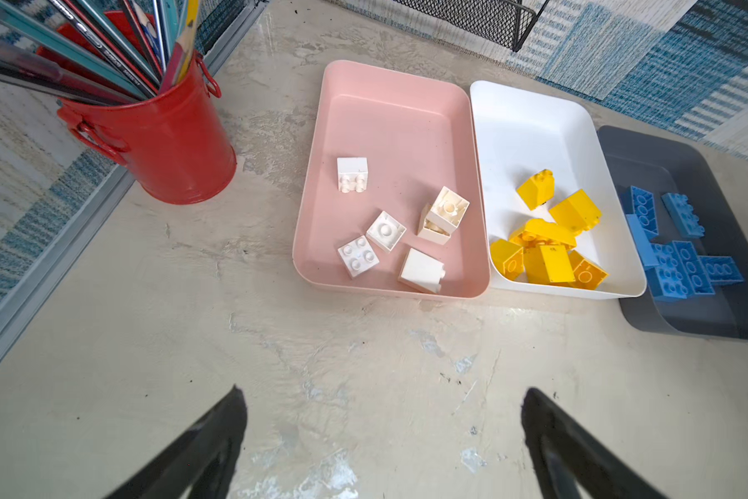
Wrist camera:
Query: How much does the wrist need to advance for the fingertips to be even with the yellow block at <537, 190>? [mm] Number only.
Result: 264
Query: Can you confirm the jaws are lined up with the pink tray at <392, 118> to within 30mm?
Result: nope
Query: Before grasping the white tray at <534, 131>, what lateral and vertical alignment move is needed? [mm]
Result: right 234; up 36
Query: Depth of the white tray at <534, 131> from the viewer? [mm] Number only.
Result: 422
Query: Would the gripper have to move left or right to meet the yellow block at <537, 190>?
Result: right
